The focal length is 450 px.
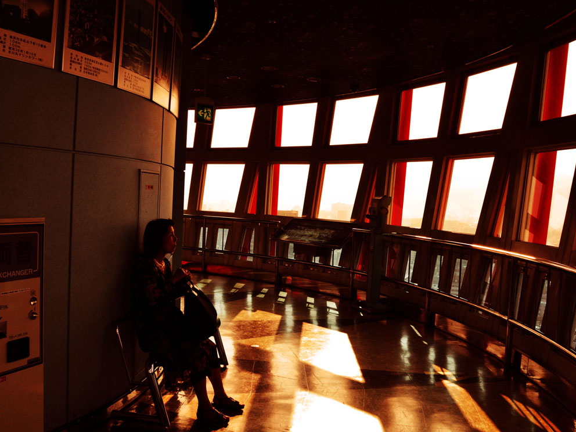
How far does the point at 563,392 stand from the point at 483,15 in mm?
4027

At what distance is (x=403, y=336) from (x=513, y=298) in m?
1.46

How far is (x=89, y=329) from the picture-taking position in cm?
297

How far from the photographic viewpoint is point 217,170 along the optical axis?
11309mm

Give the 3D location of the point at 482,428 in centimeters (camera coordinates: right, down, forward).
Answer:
(140, 154, 330)

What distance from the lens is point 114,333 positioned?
10.4 ft

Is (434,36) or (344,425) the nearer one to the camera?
(344,425)

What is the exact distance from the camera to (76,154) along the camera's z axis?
9.18 feet

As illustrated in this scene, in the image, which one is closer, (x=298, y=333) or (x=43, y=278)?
(x=43, y=278)

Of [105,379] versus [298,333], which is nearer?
[105,379]

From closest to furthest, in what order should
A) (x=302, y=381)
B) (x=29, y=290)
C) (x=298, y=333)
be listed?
(x=29, y=290), (x=302, y=381), (x=298, y=333)

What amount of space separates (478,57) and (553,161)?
1.91 meters

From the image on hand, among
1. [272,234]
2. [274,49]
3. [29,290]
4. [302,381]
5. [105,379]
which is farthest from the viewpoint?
[272,234]

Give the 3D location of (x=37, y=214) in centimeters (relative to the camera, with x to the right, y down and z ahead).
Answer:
(-145, -1, 259)

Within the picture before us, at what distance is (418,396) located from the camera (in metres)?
3.79

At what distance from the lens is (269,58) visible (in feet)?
23.2

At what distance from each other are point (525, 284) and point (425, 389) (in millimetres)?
1393

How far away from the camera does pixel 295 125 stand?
33.5ft

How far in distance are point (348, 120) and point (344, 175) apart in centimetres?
113

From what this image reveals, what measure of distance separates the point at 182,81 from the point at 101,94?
73.9 inches

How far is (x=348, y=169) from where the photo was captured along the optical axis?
944 cm

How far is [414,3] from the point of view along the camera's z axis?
4.94 m

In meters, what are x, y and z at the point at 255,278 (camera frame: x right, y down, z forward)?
(-0.64, 1.23, 8.89)
